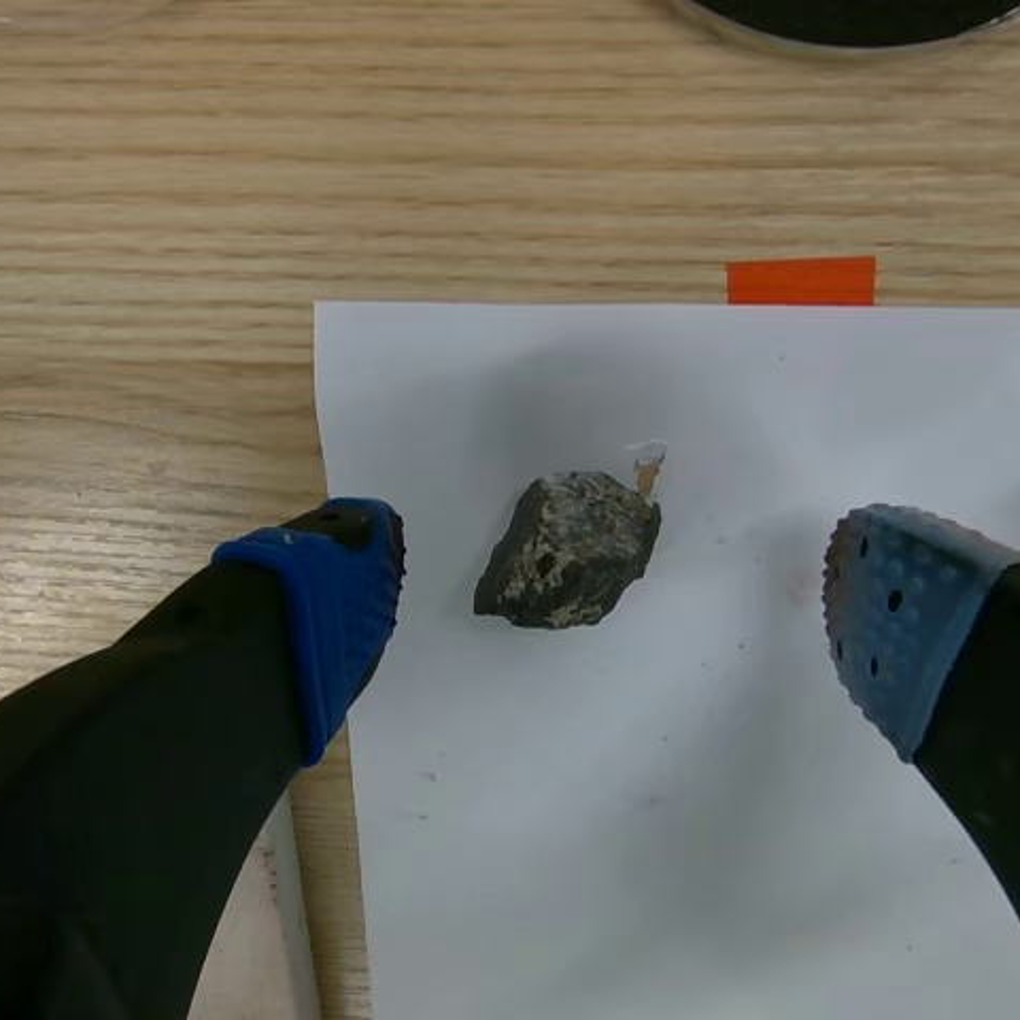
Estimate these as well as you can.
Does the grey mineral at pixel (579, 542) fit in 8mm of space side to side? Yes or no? no
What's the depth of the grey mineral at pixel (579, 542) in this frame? 114mm
